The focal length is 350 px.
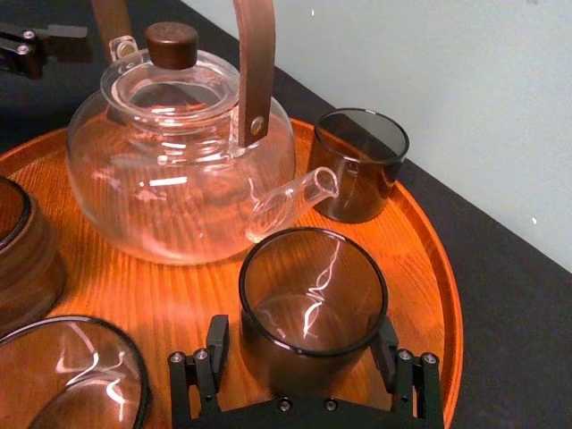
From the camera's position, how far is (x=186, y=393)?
0.458ft

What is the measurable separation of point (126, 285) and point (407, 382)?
16.6 centimetres

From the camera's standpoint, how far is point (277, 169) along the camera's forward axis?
211 mm

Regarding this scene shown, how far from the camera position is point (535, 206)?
0.274 meters

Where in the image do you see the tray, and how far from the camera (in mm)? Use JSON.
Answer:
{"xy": [437, 269], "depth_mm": 243}

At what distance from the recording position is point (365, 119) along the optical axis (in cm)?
27.0

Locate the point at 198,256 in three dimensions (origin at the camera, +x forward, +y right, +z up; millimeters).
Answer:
(211, -53, -22)

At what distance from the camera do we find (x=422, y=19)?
29.4 centimetres

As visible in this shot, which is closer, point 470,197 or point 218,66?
point 218,66

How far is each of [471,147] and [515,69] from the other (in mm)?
67

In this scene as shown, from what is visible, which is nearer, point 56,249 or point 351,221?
point 56,249

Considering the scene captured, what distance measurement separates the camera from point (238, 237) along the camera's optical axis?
21.1 centimetres

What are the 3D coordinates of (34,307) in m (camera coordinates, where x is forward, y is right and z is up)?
(0.187, -0.136, -0.047)

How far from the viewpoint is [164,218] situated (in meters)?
0.196

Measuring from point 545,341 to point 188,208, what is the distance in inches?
9.36

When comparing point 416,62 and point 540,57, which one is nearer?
point 540,57

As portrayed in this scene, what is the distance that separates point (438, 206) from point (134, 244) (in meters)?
0.244

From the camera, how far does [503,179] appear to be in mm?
287
